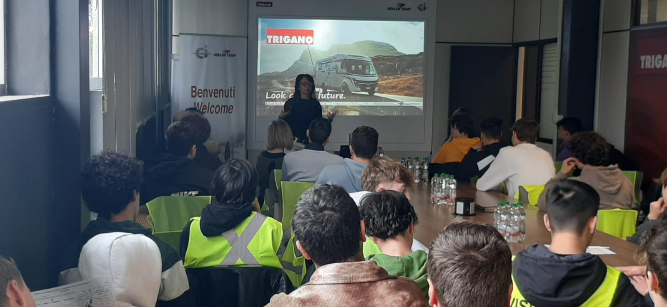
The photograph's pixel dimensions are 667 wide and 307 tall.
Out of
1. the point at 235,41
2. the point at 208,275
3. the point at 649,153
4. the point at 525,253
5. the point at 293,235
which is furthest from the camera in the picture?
the point at 235,41

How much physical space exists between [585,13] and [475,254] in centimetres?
703

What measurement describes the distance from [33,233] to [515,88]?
8.58 m

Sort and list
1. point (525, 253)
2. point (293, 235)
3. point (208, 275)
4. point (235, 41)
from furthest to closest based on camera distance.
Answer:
point (235, 41)
point (293, 235)
point (208, 275)
point (525, 253)

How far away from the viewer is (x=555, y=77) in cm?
859

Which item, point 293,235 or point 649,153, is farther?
point 649,153

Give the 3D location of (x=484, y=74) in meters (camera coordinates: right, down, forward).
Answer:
(2.29, -1.20, 9.95)

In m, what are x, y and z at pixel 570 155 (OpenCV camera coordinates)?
(2.30, 0.02, 6.37)

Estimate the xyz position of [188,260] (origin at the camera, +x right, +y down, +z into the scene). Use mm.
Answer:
(-642, 473, 2895)

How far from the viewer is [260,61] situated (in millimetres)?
9258

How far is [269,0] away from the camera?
9164 mm

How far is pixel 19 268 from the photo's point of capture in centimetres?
241

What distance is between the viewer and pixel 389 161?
3.69 m

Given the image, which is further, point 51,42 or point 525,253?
point 51,42

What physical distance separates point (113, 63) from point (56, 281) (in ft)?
6.96

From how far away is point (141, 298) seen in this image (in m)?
2.21

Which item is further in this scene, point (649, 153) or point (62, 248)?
point (649, 153)

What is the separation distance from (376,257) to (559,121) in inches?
220

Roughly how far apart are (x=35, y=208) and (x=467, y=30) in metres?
8.30

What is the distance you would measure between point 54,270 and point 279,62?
6.64 meters

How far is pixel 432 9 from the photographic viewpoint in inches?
364

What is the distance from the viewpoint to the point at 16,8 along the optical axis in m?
2.81

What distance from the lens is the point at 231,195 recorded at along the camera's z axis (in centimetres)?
306
